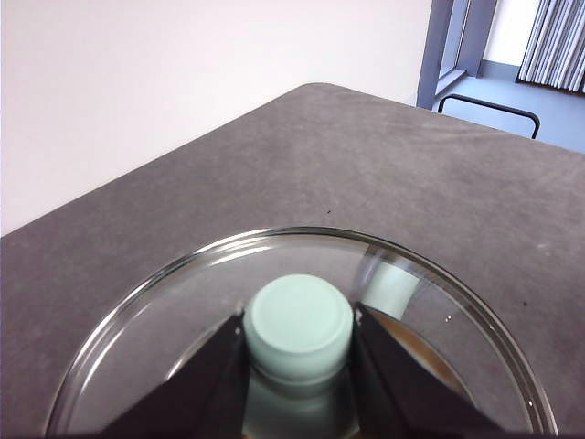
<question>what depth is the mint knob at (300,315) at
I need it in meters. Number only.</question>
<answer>0.108</answer>
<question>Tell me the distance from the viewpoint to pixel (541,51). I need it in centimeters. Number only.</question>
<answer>268.1</answer>
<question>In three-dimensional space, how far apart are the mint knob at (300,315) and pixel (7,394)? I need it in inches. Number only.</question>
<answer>14.2</answer>
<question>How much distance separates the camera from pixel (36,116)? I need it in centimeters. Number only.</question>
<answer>47.9</answer>
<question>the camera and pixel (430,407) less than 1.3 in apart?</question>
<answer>no</answer>
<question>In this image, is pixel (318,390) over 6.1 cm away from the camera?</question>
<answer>yes</answer>
